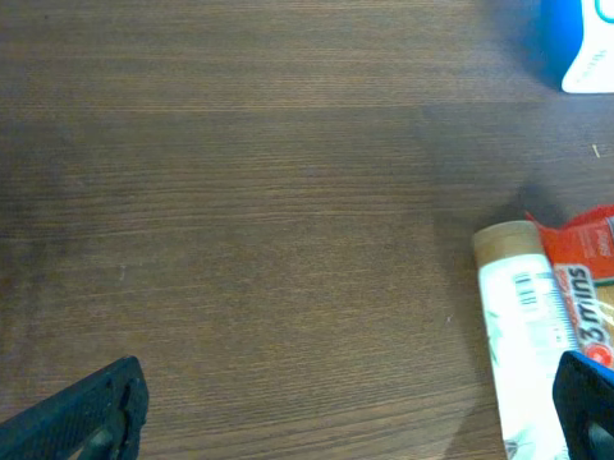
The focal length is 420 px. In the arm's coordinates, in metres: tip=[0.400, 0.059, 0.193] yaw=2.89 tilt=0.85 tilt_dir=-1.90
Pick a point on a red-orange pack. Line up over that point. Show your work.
Red-orange pack: at (600, 249)
Going straight down, the gripper lands at: (325, 392)
Gap right in the picture ≈ 0.187 m
Gap up in the picture ≈ 0.095 m
Picture right, in the arm's axes = (cos(yaw), sin(yaw)) = (cos(2.89), sin(2.89)) = (-0.969, 0.249)
Picture up, in the arm's axes = (-sin(yaw), cos(yaw)) = (-0.249, -0.969)
Move = gap right × picture right + gap up × picture up = 0.187 × (-0.969, 0.249) + 0.095 × (-0.249, -0.969) = (-0.205, -0.045) m
Goal = tip + move = (0.400, 0.059) + (-0.205, -0.045) = (0.195, 0.014) m
Length of the move = √((-0.205)² + (-0.045)²) = 0.210 m
Lined up before the move (within 0.02 m)? 0.210 ≥ 0.02, so no
